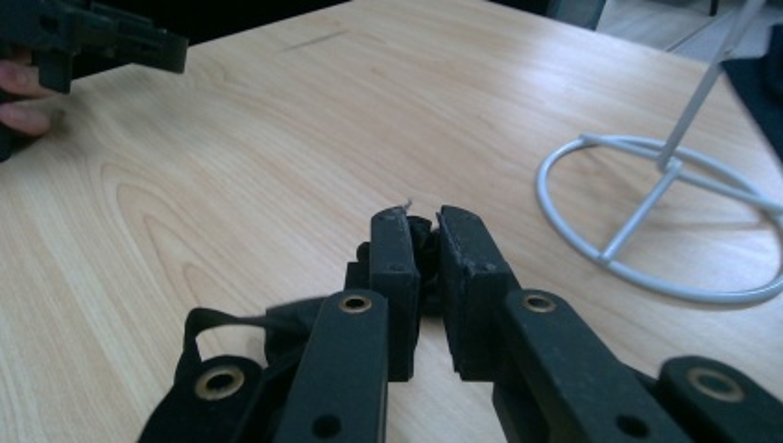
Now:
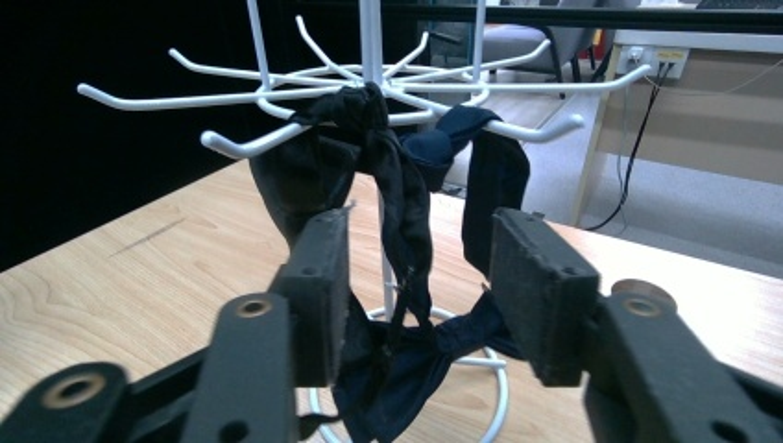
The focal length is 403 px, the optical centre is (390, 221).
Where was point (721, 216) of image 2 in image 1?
out of view
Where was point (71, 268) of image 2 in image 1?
[241, 57]
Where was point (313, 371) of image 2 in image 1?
on the gripper
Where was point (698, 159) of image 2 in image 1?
out of view
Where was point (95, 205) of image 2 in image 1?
hidden
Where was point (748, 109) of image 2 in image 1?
out of view
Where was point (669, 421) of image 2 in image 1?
on the gripper
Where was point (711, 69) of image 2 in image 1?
out of view
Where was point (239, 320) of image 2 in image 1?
on the gripper
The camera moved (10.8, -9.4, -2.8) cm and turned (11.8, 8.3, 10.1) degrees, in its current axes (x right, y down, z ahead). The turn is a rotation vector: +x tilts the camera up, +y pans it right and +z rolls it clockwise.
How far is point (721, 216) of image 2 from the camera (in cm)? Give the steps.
In image 1: out of view, so can't triangulate
Depth ≈ 159.9 cm
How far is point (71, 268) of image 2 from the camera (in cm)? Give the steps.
In image 1: (241, 57)
Lens distortion: small
With the camera's turn undone = (241, 57) rotated by (-11.8, -8.3, -10.1) degrees = (161, 173)
Shift in y = 173 - 268 = -95 px
Pixels from centre = 173 - 221 = -48 px
Depth = (focal length * move down - pixels from centre * move ahead) / shift = (403 * (-9.4) - (-48) * (-2.8)) / (-95) = (-3788.2 - 134.4) / (-95) = -3922.6 / (-95) = 41.3 cm
